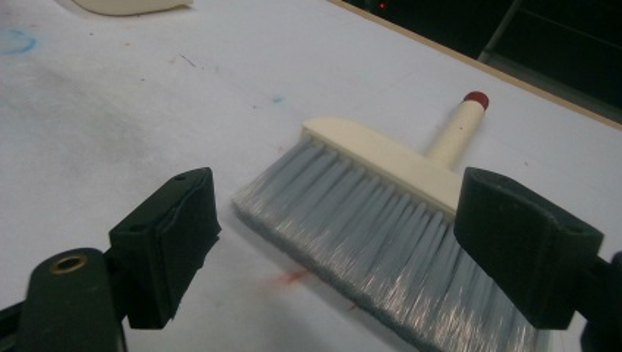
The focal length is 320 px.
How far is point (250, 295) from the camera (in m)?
0.138
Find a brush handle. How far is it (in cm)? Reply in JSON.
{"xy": [448, 148], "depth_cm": 21.2}
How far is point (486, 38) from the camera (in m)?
1.448
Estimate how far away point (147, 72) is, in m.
0.242
